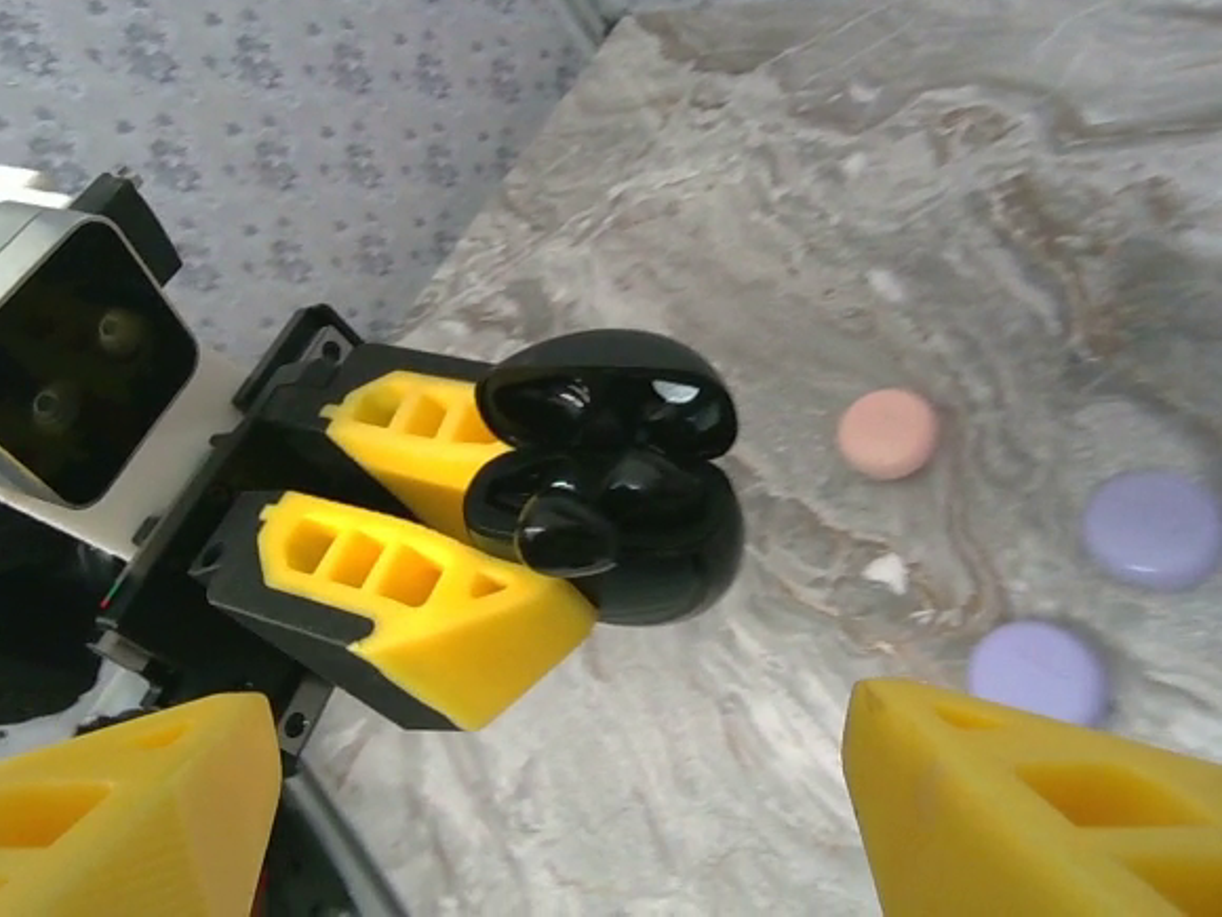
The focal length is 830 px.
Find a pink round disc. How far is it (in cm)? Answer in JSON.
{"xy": [888, 431], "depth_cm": 41.8}
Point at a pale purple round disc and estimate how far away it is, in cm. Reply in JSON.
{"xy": [1149, 521], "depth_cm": 33.0}
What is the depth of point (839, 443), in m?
0.433
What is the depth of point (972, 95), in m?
0.522
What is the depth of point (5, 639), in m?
0.245
